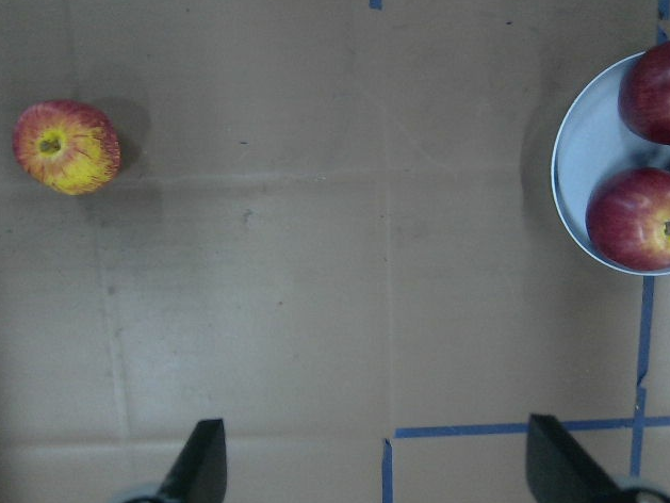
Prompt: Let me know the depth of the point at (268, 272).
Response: 0.426 m.

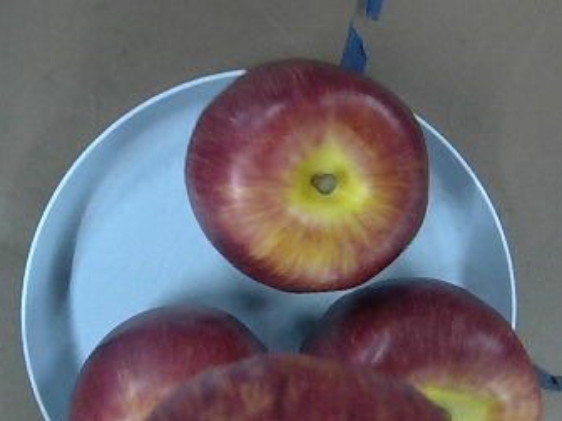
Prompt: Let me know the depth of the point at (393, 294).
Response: 0.254 m.

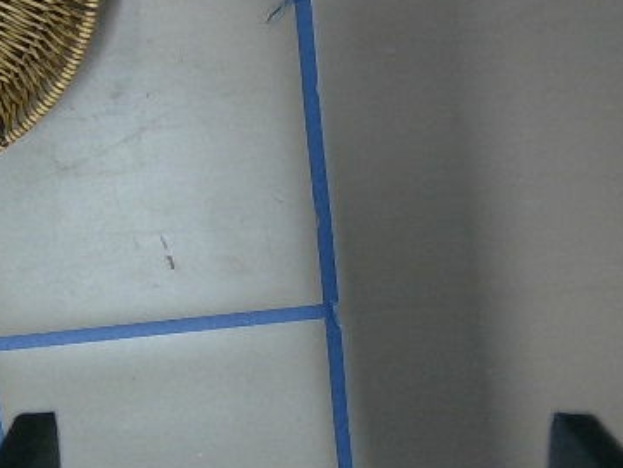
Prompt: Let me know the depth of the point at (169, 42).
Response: 0.476 m.

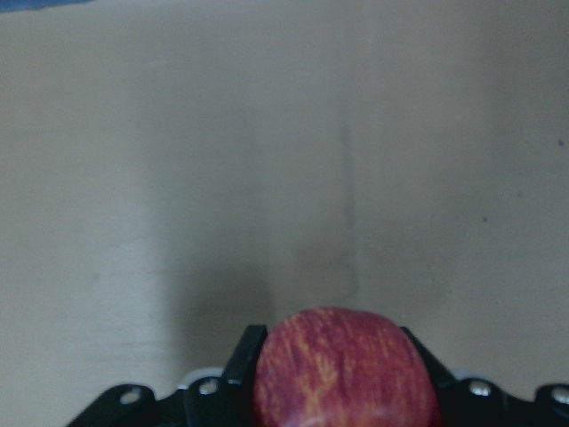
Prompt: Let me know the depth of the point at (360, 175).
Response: 0.190 m.

